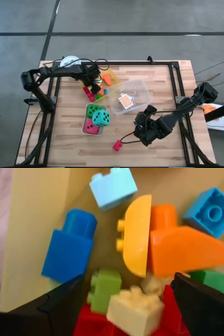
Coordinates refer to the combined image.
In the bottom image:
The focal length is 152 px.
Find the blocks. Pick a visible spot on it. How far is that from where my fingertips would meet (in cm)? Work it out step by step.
Where the fingertips would meet: at (128, 279), depth ≈ 11.0 cm
Blocks: at (141, 256), depth ≈ 12.2 cm
Forward = object depth - fingertip depth = 12.2 - 11.0 = 1.2 cm
Right of the fingertips ≈ 1.2 cm
Down from the fingertips ≈ -1.6 cm
Distance = √(forward² + right² + down²) = √(1.2² + 1.2² + (-1.6)²) = 2.3 cm
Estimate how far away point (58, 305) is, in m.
0.066
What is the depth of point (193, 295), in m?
0.081
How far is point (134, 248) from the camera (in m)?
0.121
